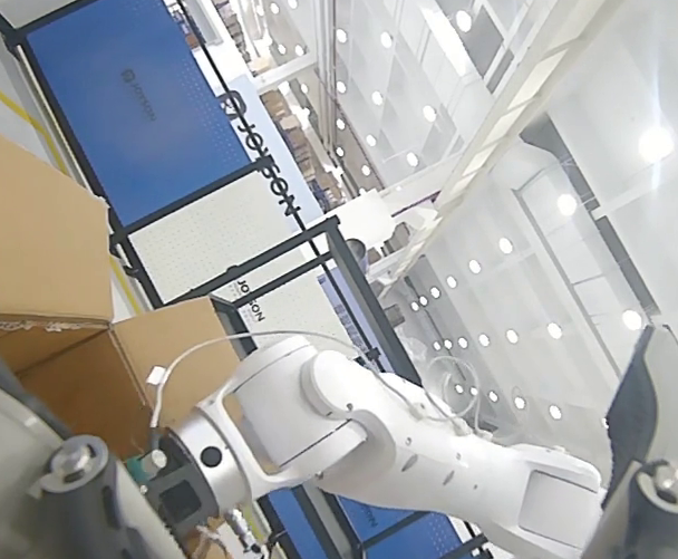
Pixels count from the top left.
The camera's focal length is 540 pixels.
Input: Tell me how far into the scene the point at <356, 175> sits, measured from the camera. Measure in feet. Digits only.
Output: 21.0
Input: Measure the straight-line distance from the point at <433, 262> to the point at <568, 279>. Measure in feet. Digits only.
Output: 5.5
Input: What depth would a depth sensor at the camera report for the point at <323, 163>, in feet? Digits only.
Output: 20.7
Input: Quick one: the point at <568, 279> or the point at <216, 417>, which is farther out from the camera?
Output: point at <568, 279>
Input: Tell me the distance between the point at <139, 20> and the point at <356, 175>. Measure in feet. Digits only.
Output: 10.7
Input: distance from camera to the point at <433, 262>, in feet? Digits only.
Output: 22.3
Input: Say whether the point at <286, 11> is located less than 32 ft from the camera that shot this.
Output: Yes.
